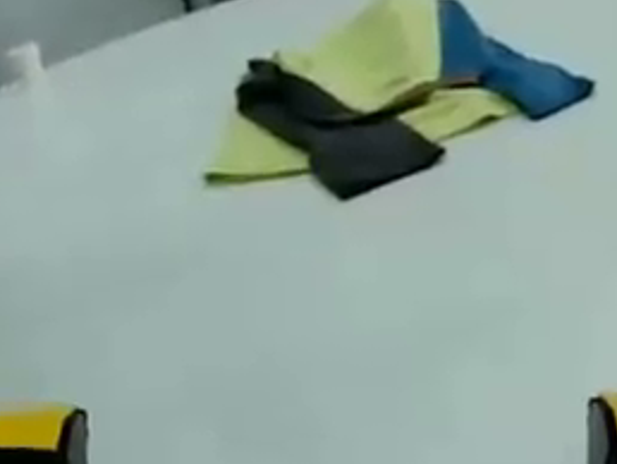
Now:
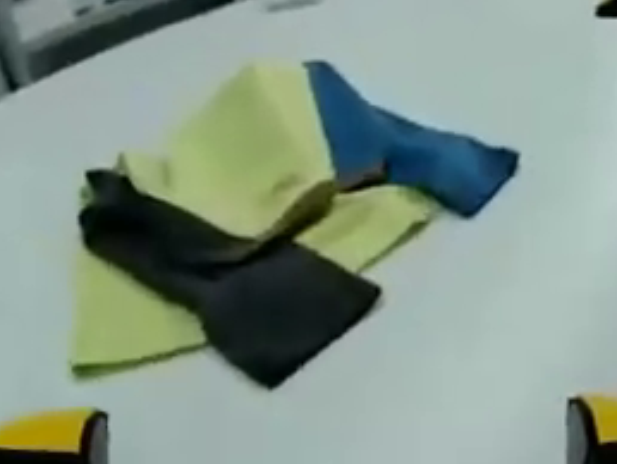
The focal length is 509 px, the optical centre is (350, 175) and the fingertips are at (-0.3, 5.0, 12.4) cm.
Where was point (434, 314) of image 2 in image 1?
[488, 180]
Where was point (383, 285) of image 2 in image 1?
[448, 149]
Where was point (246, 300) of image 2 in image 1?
[345, 147]
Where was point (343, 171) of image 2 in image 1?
[446, 75]
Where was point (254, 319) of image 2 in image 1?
[347, 158]
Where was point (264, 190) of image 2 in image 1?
[381, 83]
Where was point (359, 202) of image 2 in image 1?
[453, 98]
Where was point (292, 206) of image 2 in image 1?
[399, 95]
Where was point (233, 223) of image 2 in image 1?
[351, 100]
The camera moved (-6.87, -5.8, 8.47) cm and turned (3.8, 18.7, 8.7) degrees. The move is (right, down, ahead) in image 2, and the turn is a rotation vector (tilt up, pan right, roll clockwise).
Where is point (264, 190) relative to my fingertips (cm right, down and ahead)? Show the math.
Same point in image 1: (381, 83)
Lens distortion: small
With the camera's turn undone = (381, 83) rotated by (-3.8, -18.7, -8.7) degrees = (200, 124)
Shift in y = 124 - 190 = -66 px
Pixels from centre = 124 - 175 = -51 px
Depth = (focal length * move down - pixels from centre * move ahead) / shift = (509 * (-5.8) - (-51) * 8.47) / (-66) = (-2952.2 - (-431.97)) / (-66) = -2520.23 / (-66) = 38.2 cm
Right of the camera = (x - centre x) * depth / focal length = (264 - 350) * 38.2 / 509 = -6.5 cm
Down from the camera = (y - centre y) * depth / focal length = (190 - 175) * 38.2 / 509 = 1.1 cm
Offset = (right, down, depth) - fingertips = (-6.5, 1.1, 38.2) - (-0.3, 5.0, 12.4) = (-6.2, -3.9, 25.8) cm
Would the fingertips close on that exact spot? no
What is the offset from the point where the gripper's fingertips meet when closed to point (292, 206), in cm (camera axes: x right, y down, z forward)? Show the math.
Same point in image 1: (399, 95)
Lens distortion: small
With the camera's turn undone = (399, 95) rotated by (-3.8, -18.7, -8.7) degrees = (221, 134)
Shift in y = 134 - 206 = -72 px
Pixels from centre = 134 - 175 = -41 px
Depth = (focal length * move down - pixels from centre * move ahead) / shift = (509 * (-5.8) - (-41) * 8.47) / (-72) = (-2952.2 - (-347.27)) / (-72) = -2604.93 / (-72) = 36.2 cm
Right of the camera = (x - centre x) * depth / focal length = (292 - 350) * 36.2 / 509 = -4.1 cm
Down from the camera = (y - centre y) * depth / focal length = (206 - 175) * 36.2 / 509 = 2.2 cm
Offset = (right, down, depth) - fingertips = (-4.1, 2.2, 36.2) - (-0.3, 5.0, 12.4) = (-3.8, -2.8, 23.8) cm
Would the fingertips close on that exact spot? no
